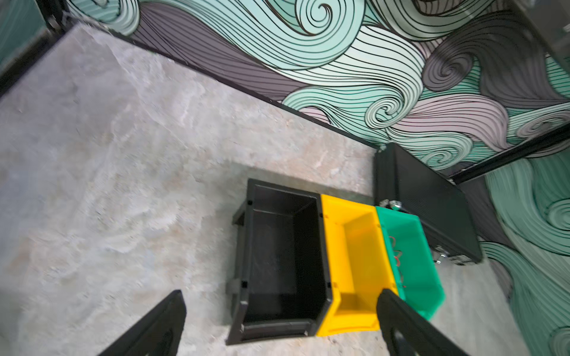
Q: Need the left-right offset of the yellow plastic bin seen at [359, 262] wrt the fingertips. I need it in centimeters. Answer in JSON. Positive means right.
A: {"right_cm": 14.4}
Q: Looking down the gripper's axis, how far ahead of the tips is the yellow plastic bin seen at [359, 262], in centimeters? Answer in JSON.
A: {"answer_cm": 19.8}
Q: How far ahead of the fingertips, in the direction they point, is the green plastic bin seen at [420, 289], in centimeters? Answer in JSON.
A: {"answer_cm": 18.4}
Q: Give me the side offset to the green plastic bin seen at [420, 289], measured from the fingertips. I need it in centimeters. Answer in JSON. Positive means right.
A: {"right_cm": 26.3}
